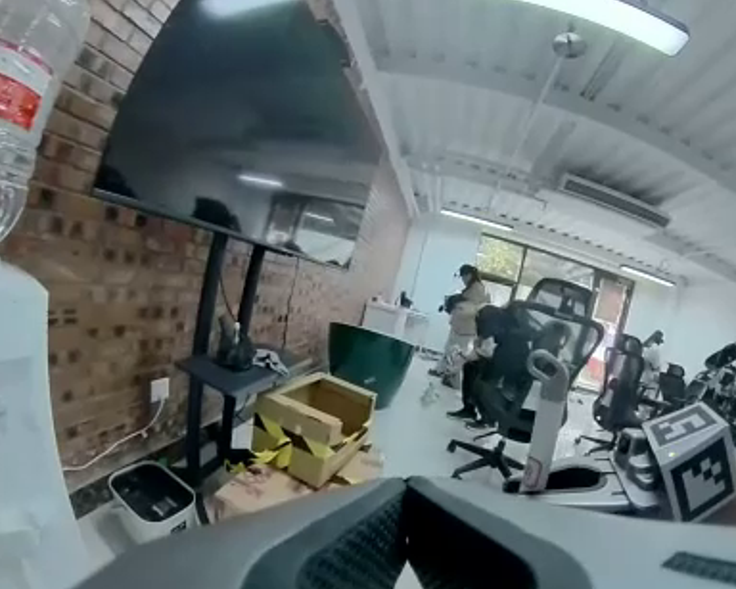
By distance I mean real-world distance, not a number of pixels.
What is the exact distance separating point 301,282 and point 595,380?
20.098 ft

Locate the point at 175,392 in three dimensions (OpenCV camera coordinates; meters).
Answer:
(-0.892, 0.421, 1.186)

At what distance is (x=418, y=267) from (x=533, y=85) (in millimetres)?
3997

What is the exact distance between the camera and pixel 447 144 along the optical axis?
3.52 m

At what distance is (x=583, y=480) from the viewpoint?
0.20 m

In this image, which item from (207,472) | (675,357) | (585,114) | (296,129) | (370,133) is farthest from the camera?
(675,357)

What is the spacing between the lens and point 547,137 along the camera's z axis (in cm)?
261.3

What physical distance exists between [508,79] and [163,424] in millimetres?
3331

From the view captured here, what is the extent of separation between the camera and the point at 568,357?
1272mm

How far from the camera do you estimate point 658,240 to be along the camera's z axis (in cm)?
312.8

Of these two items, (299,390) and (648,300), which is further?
(648,300)

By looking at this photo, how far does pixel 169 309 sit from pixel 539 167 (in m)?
4.00

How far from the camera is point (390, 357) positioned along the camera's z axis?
2249mm

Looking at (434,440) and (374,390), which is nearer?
(434,440)

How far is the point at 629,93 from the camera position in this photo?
1550 mm

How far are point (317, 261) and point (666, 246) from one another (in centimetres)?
508.8

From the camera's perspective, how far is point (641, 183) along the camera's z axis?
2.46 m

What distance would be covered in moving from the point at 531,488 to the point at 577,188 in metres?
3.74

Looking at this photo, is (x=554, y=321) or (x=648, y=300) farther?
(x=648, y=300)

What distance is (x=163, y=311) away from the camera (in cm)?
107.2

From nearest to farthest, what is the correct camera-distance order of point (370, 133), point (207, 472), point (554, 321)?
point (207, 472)
point (554, 321)
point (370, 133)

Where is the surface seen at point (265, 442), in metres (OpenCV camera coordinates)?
(-0.381, 0.518, 0.949)

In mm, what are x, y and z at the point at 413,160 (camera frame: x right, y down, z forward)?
(578, -1855, 3817)
